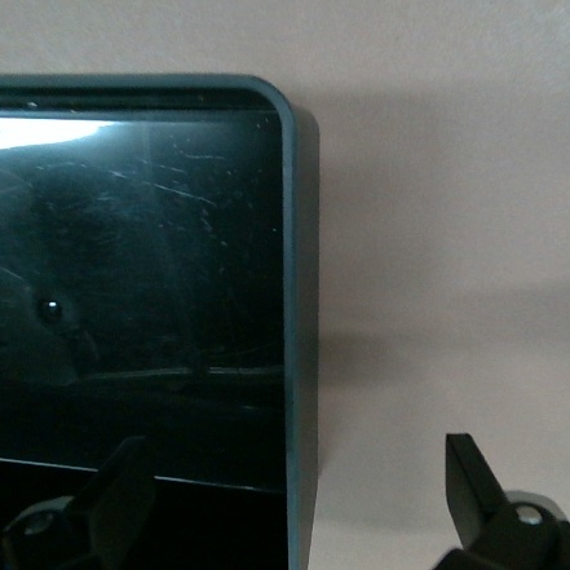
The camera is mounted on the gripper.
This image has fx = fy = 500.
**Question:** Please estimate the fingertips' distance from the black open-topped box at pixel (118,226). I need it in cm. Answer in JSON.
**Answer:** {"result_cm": 16.7}

